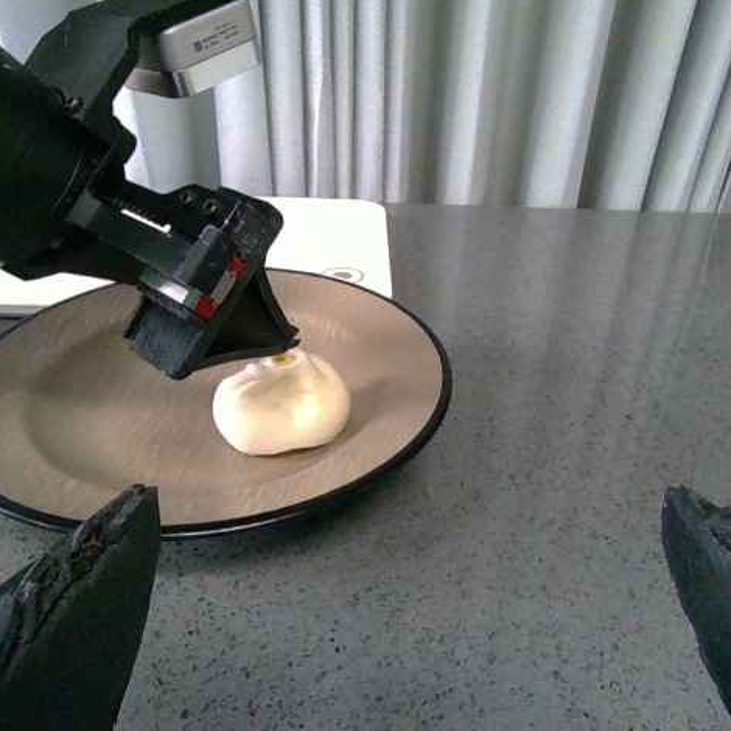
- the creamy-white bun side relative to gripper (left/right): Left
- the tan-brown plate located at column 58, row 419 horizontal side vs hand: Left
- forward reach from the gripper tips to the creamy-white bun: 13.6cm
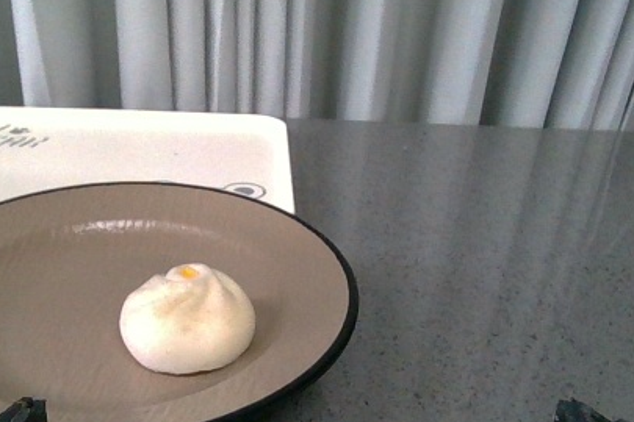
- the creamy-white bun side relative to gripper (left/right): Left
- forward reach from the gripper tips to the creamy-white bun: 13.6cm
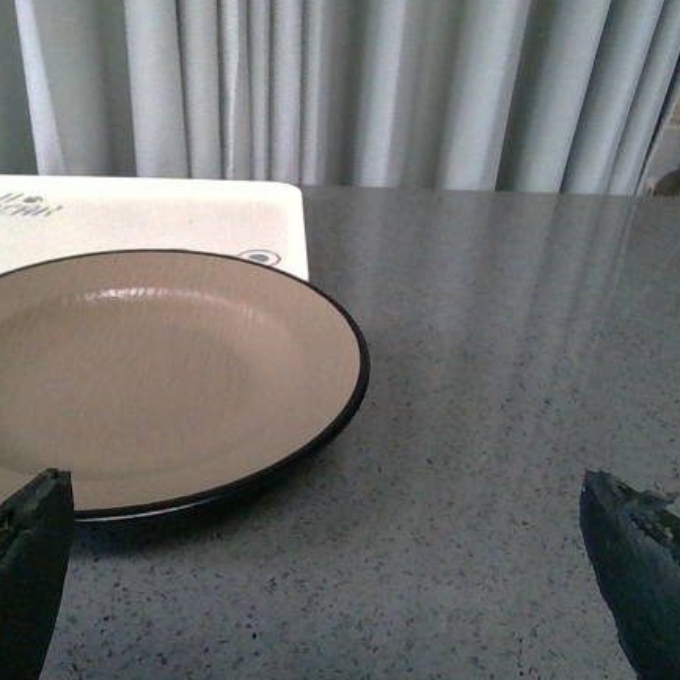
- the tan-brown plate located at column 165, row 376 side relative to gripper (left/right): Left
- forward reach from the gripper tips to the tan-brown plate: 19.5cm
